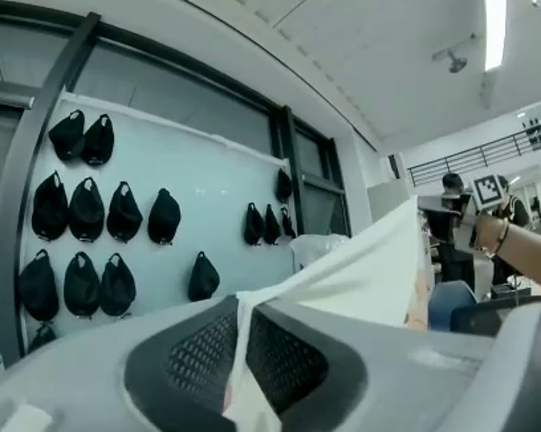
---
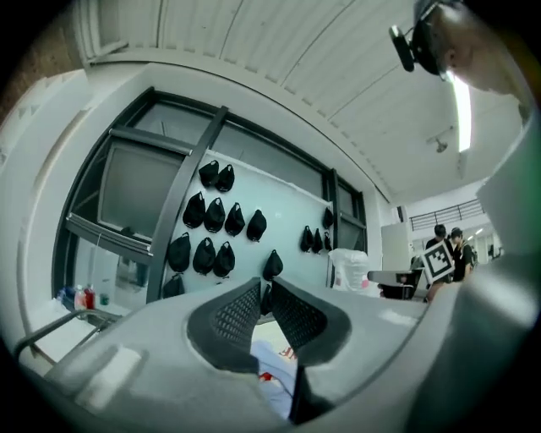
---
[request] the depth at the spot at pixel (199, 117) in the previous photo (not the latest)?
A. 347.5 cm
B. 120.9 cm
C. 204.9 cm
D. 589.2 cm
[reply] B. 120.9 cm
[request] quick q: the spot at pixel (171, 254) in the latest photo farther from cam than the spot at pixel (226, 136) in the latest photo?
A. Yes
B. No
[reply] B. No
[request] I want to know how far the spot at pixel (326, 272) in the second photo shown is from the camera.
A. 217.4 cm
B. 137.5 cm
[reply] B. 137.5 cm
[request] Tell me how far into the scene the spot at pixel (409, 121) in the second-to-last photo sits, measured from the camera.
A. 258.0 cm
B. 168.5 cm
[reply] A. 258.0 cm
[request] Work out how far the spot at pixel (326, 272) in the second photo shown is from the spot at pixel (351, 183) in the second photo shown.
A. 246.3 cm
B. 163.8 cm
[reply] B. 163.8 cm
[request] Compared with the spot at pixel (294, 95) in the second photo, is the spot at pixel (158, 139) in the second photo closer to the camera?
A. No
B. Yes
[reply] B. Yes
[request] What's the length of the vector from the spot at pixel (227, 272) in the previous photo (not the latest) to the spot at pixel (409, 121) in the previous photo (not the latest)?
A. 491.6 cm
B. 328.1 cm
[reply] B. 328.1 cm
